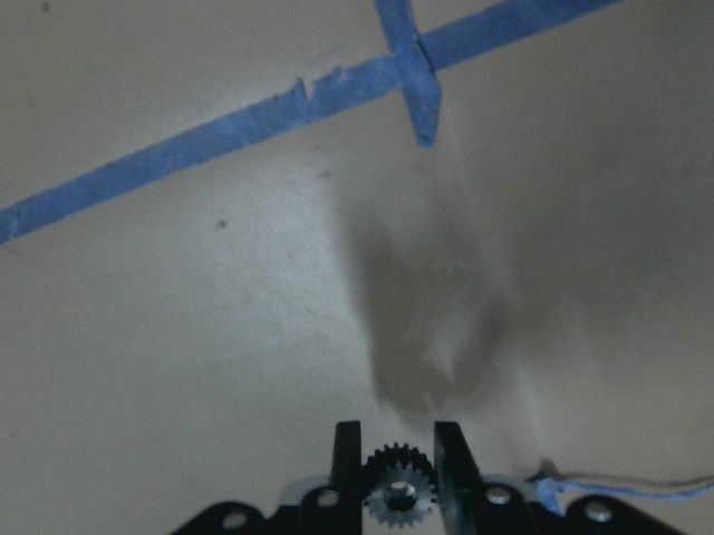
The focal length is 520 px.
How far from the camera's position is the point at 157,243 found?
0.168m

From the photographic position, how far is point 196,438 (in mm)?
192

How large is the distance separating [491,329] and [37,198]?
152mm

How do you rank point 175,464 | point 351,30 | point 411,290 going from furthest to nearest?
point 175,464, point 411,290, point 351,30

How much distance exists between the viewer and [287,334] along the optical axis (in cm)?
17.2

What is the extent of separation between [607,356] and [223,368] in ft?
0.410

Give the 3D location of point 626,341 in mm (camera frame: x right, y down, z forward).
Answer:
(80, 22, 156)

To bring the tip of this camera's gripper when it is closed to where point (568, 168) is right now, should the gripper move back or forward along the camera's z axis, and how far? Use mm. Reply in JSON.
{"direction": "back", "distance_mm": 18}

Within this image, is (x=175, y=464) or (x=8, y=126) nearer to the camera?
(x=8, y=126)

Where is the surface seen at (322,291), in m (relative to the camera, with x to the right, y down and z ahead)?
(-0.012, 0.008, 0.165)

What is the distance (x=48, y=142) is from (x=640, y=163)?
0.174m

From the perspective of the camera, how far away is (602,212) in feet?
0.474

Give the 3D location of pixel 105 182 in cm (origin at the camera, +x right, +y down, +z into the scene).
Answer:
(-8.0, -2.7, 16.3)

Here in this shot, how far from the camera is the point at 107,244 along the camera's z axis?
0.170 m

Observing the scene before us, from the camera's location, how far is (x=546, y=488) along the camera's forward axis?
177mm

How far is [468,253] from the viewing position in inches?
6.06

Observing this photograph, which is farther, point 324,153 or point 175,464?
point 175,464

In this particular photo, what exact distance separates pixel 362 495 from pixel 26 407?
5.53 inches

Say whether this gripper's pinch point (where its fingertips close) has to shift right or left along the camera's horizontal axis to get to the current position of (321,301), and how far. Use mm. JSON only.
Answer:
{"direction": "left", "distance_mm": 24}

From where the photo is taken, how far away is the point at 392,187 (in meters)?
0.151

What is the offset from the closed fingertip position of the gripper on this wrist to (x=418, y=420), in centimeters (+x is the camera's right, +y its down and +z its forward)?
(0.8, -0.6, 1.6)

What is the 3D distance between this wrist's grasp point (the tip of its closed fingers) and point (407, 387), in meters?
0.022

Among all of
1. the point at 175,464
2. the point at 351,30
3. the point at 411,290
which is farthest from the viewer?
the point at 175,464

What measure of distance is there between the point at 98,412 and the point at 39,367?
2.7 centimetres

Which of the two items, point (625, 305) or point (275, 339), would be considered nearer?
point (625, 305)

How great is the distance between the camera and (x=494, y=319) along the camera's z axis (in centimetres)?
16.0
